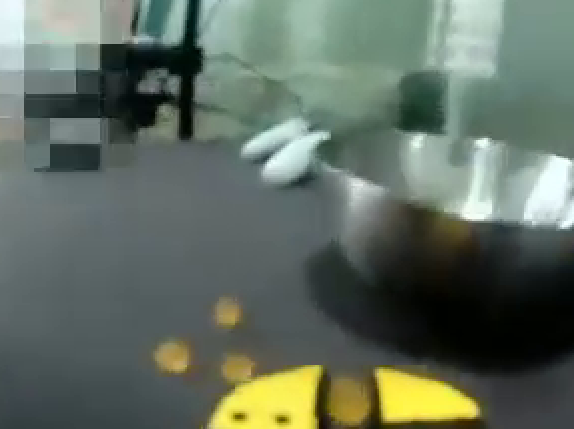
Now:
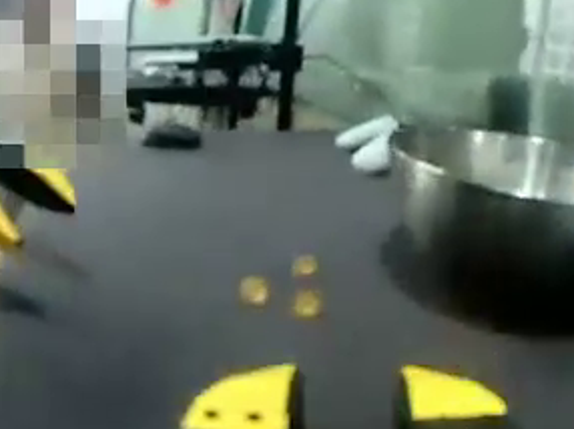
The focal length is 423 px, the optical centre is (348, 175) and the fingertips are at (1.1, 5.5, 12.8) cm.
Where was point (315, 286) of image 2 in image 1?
[242, 344]
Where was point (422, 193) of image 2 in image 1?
[358, 215]
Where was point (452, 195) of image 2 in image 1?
[397, 219]
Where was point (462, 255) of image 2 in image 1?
[417, 287]
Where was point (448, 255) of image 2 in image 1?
[398, 287]
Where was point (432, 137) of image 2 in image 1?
[360, 147]
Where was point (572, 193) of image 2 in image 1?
[521, 202]
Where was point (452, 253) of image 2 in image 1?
[404, 285]
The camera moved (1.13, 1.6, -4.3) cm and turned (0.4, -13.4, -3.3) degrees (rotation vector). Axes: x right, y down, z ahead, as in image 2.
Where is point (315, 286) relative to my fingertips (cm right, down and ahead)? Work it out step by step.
Same point in image 1: (242, 344)
Lens distortion: too large to triangulate
Depth ≈ 26.7 cm
Right of the camera ≈ -2.1 cm
Down from the camera ≈ 7.2 cm
From the fingertips = (right, down, depth) - fingertips = (-2.1, 7.2, 26.7) - (1.1, 5.5, 12.8) = (-3.2, 1.7, 13.9) cm
Between the fingers? no
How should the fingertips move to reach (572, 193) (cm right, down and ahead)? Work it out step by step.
Same point in image 1: (521, 202)
Lens distortion: too large to triangulate
Depth ≈ 32.3 cm
Right of the camera ≈ 19.1 cm
Down from the camera ≈ 1.5 cm
From the fingertips = (right, down, depth) - fingertips = (19.1, 1.5, 32.3) - (1.1, 5.5, 12.8) = (18.0, -4.0, 19.5) cm
Between the fingers? no
